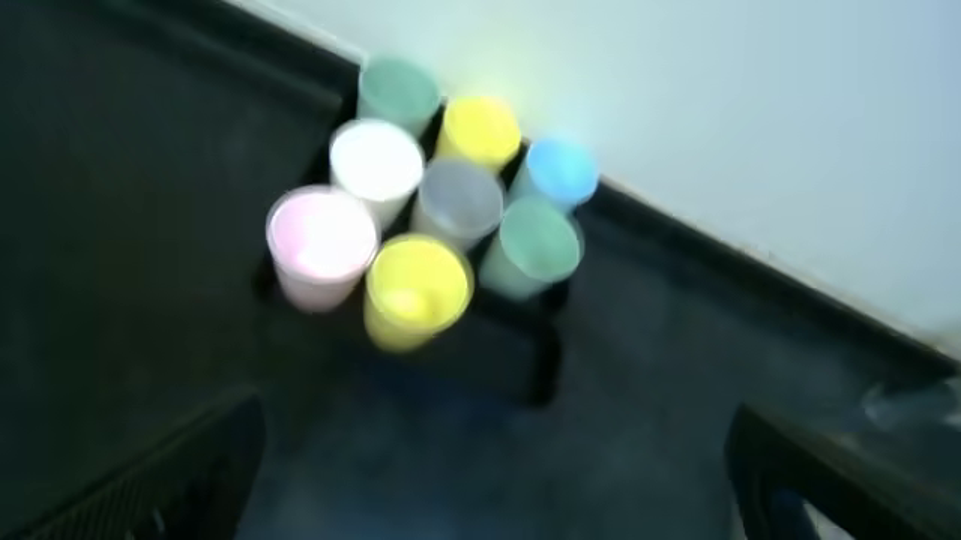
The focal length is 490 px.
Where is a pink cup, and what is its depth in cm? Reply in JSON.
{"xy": [322, 225], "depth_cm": 36.4}
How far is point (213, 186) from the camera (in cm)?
42.1
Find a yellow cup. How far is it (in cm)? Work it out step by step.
Position in the image: (478, 137)
Edge pixels: (443, 120), (520, 143)
Size in the image = √((520 - 443)² + (143 - 120)²) = 80 px
Actual size ≈ 7.4 cm
Distance from the camera = focal length · actual size / size in the image = 490 · 7.4 / 80 = 45.3 cm
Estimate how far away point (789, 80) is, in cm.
40.6
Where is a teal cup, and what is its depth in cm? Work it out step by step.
Position in the image: (532, 260)
Edge pixels: (513, 299), (556, 208)
Size in the image = √((556 - 513)² + (299 - 208)²) = 101 px
Actual size ≈ 8.7 cm
Distance from the camera = focal length · actual size / size in the image = 490 · 8.7 / 101 = 42.2 cm
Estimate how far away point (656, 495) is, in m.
0.431
